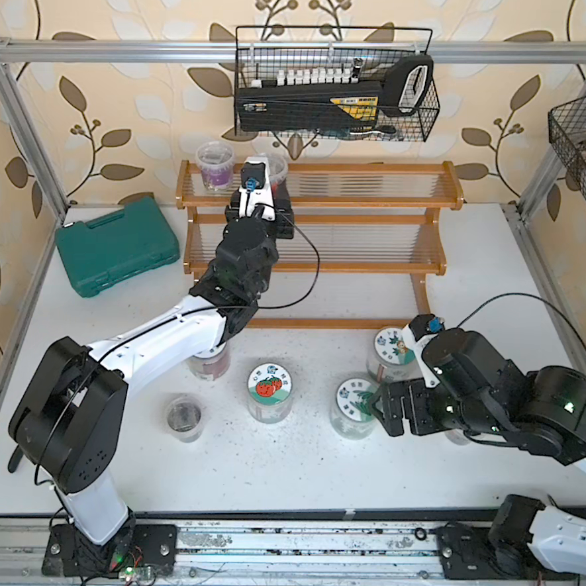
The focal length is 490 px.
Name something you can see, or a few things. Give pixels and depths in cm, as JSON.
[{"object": "green plastic tool case", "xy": [117, 248], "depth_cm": 111.5}, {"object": "black saw handle", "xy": [400, 68], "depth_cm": 84.0}]
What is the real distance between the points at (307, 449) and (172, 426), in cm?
23.9
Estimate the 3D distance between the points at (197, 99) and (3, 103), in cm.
39.7
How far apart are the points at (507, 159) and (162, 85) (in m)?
0.806
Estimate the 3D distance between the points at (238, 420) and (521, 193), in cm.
90.7
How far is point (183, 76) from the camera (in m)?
0.991
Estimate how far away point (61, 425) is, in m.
0.480
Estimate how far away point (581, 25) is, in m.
0.905
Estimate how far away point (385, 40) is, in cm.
92.7
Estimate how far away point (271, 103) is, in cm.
84.2
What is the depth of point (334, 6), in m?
0.885
